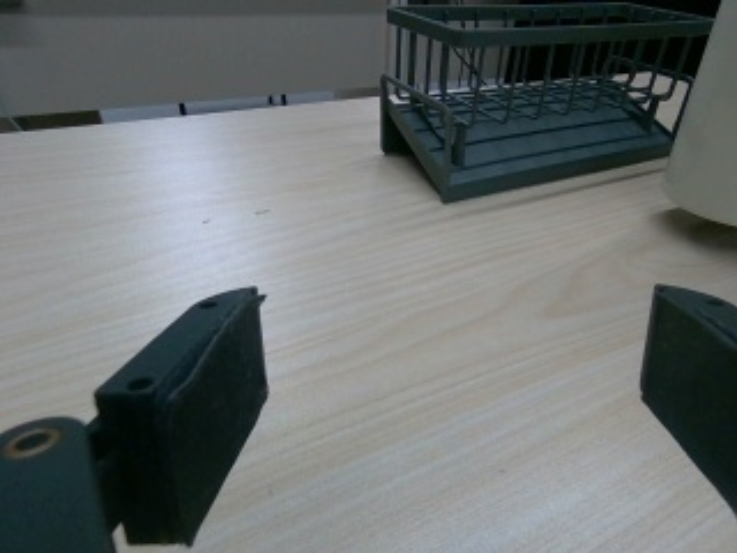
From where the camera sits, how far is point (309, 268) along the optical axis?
0.905ft

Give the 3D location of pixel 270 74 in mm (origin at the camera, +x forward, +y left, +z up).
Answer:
(1604, 305, 635)

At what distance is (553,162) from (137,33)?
55.03 inches

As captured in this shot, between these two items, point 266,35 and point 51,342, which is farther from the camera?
point 266,35

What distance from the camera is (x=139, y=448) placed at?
0.218 feet

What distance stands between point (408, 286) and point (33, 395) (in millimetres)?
166

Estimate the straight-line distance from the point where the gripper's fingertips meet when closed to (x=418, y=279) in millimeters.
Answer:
157

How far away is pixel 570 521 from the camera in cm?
15.7

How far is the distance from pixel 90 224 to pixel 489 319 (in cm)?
24.1

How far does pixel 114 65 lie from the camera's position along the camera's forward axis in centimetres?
141.4

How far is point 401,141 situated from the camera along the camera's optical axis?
16.13 inches

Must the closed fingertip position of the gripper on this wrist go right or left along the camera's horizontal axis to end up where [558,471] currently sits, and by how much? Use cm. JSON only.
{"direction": "right", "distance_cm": 4.7}

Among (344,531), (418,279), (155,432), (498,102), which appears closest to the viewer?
(155,432)

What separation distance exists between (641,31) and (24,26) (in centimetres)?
146.2

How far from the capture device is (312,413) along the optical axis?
195 mm

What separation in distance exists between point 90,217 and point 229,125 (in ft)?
0.585

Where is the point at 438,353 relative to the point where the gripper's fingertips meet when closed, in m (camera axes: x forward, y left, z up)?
(0.110, -0.011, -0.027)

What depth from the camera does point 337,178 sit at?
0.374 meters

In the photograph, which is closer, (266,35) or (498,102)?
(498,102)

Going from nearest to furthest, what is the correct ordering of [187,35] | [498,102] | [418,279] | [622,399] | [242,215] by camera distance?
[622,399] < [418,279] < [242,215] < [498,102] < [187,35]

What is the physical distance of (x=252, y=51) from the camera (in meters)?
1.538

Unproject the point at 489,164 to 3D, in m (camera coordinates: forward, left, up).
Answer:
(0.354, -0.087, 0.081)

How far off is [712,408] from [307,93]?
1.756 metres

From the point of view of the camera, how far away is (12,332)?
0.233 metres

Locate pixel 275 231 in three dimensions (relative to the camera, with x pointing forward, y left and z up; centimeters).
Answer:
(30.8, 5.5, 2.7)

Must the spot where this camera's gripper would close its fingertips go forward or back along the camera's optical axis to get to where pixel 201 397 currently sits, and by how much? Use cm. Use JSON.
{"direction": "back", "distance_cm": 3.8}

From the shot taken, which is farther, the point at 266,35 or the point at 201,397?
the point at 266,35
